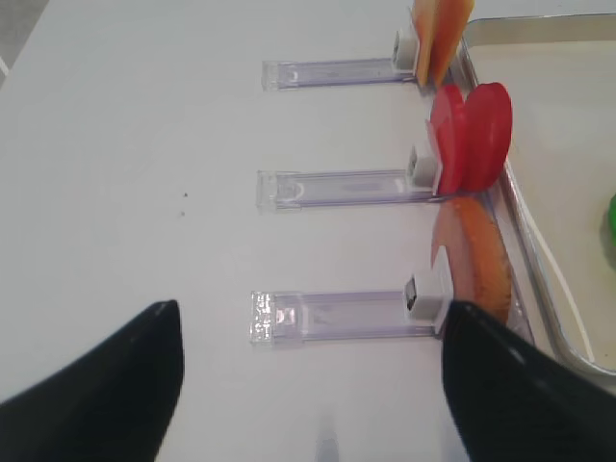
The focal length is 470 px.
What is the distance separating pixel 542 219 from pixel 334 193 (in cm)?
16.3

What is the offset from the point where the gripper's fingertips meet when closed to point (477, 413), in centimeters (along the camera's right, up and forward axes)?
(3.4, -1.4, -2.3)

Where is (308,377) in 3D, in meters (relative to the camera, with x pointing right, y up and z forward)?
(0.000, -0.109, 0.307)

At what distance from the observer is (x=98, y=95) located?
484mm

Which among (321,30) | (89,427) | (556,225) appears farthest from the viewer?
(321,30)

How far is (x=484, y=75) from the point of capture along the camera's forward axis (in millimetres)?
470

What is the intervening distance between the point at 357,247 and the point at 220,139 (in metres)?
0.17

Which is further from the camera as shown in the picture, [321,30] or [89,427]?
[321,30]

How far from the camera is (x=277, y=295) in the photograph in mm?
342

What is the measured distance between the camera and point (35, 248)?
1.233 ft

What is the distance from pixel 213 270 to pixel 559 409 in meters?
0.31

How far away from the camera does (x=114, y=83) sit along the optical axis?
1.622 ft

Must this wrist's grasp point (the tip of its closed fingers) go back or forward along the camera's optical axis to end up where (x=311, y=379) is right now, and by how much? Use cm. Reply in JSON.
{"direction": "forward", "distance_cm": 18.5}

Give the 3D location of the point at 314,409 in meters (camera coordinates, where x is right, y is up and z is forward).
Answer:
(0.003, -0.125, 0.296)

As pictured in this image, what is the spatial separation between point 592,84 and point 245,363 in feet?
1.33

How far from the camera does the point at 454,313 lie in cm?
10.9

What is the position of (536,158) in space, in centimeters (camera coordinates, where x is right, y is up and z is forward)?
(19.4, 4.4, 40.5)

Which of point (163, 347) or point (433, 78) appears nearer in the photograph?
point (163, 347)

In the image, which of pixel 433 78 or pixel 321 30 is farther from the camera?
pixel 321 30

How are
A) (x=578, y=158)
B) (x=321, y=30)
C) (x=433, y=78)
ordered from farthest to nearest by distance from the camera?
1. (x=321, y=30)
2. (x=433, y=78)
3. (x=578, y=158)

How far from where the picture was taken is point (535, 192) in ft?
1.27

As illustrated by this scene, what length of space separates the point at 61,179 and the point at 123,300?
5.66 inches

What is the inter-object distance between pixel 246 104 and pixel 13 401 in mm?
413

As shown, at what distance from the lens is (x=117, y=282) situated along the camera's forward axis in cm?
35.5

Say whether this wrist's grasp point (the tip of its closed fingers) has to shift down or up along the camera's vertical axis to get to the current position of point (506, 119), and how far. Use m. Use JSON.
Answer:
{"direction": "up", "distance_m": 0.090}

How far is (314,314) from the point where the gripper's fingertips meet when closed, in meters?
0.22

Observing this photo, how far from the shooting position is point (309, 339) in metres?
0.32
